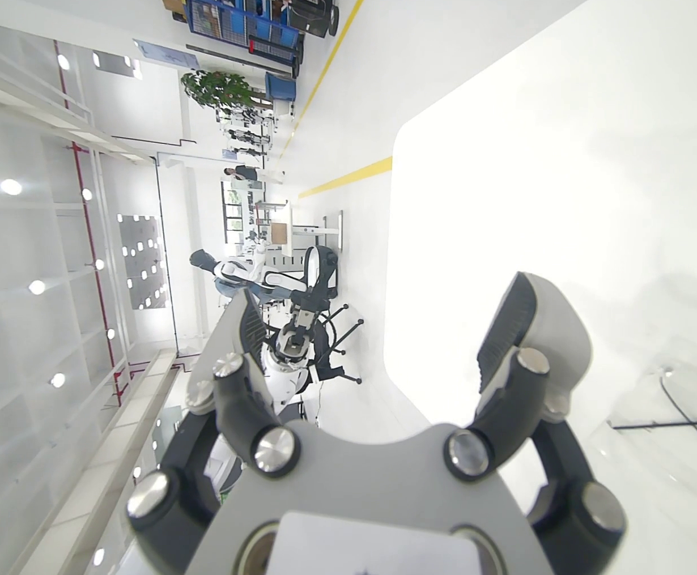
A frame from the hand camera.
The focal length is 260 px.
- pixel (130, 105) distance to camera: 554.3 centimeters.
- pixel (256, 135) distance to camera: 596.0 centimeters.
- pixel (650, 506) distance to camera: 19.7 centimeters.
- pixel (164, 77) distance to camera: 541.4 centimeters.
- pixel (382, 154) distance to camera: 191.4 centimeters.
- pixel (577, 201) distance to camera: 22.4 centimeters.
